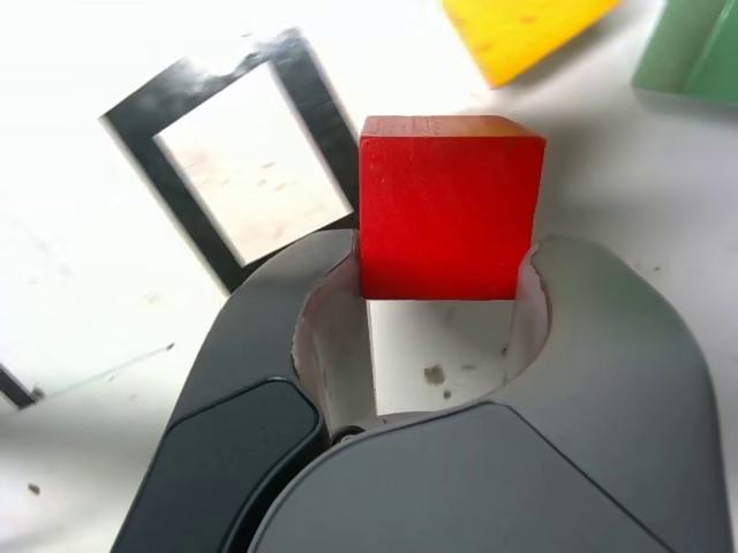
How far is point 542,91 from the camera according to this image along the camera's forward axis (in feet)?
0.550

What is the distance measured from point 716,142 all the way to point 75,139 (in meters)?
0.267

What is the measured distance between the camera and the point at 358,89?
17.7 cm

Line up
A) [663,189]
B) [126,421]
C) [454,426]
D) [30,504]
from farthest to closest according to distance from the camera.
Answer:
1. [30,504]
2. [126,421]
3. [663,189]
4. [454,426]

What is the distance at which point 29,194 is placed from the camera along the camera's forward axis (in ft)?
0.724

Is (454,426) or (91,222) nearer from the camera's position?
(454,426)

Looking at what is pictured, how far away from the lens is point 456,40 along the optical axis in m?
0.164

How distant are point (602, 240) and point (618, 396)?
0.479ft

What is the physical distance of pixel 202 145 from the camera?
0.645 feet

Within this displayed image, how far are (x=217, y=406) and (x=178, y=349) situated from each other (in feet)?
0.652

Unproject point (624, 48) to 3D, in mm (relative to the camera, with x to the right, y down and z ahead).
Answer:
(92, -81, 158)

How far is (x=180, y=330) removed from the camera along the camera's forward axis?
0.802ft

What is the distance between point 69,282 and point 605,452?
10.50 inches

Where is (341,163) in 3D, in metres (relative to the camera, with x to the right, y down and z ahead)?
(-0.010, -0.048, 0.191)

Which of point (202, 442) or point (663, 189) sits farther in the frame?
point (663, 189)

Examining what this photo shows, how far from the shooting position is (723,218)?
0.178 m

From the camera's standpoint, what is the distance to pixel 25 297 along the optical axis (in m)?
0.251
